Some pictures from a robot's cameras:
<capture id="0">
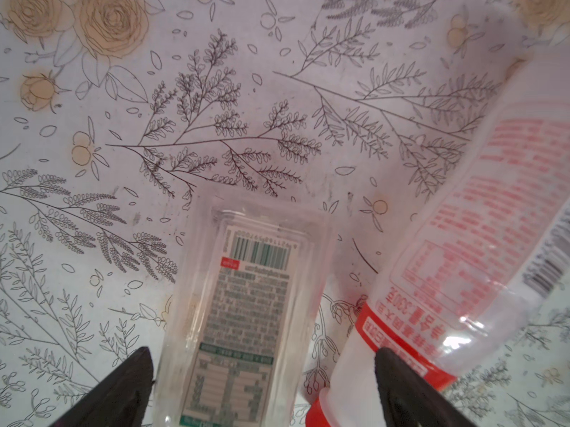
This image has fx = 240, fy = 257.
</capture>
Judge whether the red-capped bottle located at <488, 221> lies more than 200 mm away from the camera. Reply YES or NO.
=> NO.
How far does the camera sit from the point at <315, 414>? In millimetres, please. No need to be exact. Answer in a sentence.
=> I'd estimate 129 mm.
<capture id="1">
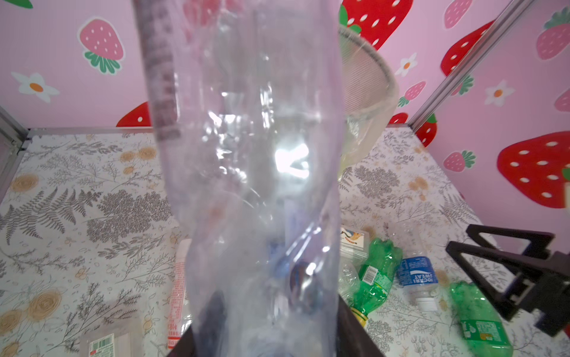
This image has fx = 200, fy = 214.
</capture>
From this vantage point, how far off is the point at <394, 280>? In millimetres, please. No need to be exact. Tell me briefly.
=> Roughly 435 mm from the viewpoint.
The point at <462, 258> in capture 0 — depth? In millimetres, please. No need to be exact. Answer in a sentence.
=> Its depth is about 99 mm.
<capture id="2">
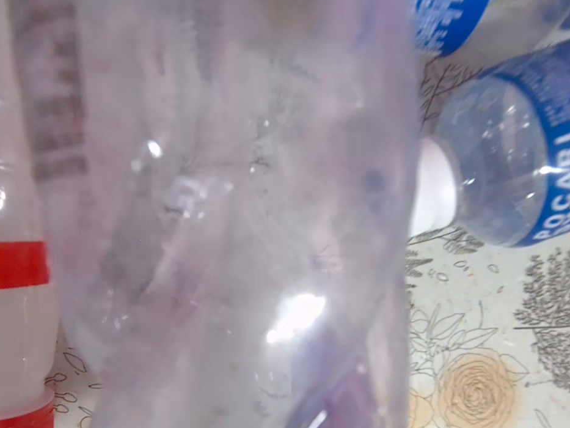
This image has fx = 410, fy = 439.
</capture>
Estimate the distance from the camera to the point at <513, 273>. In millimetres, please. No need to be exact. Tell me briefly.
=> About 193 mm.
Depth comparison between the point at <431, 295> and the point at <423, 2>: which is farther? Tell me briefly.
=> the point at <431, 295>
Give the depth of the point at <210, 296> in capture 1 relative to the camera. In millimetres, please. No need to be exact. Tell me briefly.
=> Estimated at 73 mm.
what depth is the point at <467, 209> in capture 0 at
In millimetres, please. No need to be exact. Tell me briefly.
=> 104 mm or so.
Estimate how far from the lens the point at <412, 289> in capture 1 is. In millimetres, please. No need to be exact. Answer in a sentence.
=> The point at <412, 289> in capture 1 sits about 400 mm away.
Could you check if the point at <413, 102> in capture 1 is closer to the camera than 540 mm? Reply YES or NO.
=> NO.
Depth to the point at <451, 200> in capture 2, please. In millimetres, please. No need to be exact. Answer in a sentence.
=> It's 145 mm away.
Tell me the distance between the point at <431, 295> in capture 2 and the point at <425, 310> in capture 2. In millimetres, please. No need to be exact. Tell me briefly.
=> 7 mm
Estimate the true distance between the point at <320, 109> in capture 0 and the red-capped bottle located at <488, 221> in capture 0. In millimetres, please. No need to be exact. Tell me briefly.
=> Roughly 93 mm.
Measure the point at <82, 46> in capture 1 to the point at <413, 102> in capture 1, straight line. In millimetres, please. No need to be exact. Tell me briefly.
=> Estimated: 919 mm.
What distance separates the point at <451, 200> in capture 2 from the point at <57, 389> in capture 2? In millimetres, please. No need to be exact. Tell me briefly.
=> Looks like 170 mm.
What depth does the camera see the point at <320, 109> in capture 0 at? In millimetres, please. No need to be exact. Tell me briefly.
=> 141 mm.
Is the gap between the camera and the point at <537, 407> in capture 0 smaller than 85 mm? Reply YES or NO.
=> NO.
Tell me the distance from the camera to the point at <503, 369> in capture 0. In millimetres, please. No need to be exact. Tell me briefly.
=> 159 mm, roughly.
